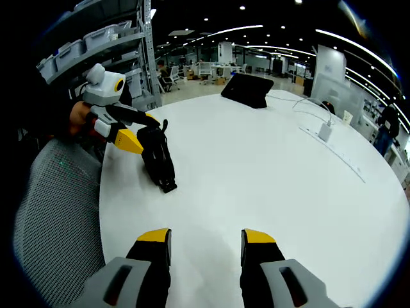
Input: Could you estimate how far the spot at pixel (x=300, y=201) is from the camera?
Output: about 18.1 centimetres
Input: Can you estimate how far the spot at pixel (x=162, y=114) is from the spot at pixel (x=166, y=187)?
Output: about 33.9 centimetres
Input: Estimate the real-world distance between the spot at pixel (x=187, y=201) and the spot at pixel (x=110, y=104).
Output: about 22.6 centimetres
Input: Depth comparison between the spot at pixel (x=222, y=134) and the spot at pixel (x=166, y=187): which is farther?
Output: the spot at pixel (x=222, y=134)
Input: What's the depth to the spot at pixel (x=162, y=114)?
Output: about 45.5 centimetres
